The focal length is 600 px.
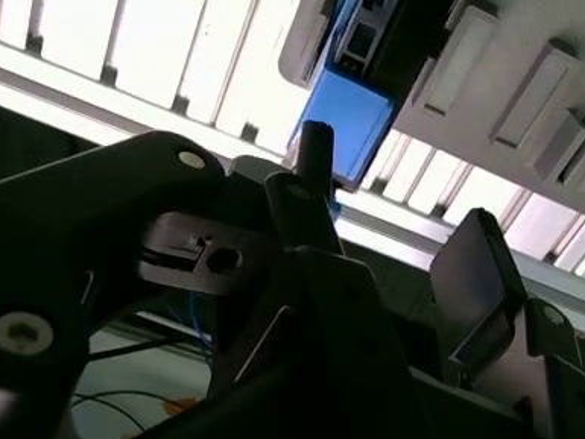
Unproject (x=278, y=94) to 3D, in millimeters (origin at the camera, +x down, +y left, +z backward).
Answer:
(-67, 7, -329)

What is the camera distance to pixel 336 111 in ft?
0.533

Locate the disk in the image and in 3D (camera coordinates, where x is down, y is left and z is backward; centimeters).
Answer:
(348,129), at (-2.4, -1.6, -16.4)

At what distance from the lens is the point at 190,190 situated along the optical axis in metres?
0.105

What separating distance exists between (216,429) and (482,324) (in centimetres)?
7.0

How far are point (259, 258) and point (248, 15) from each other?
0.233m

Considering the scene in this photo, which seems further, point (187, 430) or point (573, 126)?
point (573, 126)

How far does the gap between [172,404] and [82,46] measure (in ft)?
4.278

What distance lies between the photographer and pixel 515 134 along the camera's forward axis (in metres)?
0.308

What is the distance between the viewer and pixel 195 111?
340 millimetres

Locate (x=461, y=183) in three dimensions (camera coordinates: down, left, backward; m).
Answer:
(-0.021, -0.098, -0.342)

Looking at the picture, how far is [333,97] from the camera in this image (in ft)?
0.527

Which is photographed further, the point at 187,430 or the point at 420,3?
the point at 420,3

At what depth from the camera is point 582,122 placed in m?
0.294

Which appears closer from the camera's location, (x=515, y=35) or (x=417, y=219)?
(x=515, y=35)

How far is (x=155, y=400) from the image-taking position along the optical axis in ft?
4.897

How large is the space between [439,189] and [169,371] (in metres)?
1.216

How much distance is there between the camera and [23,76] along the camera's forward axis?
34.4 cm
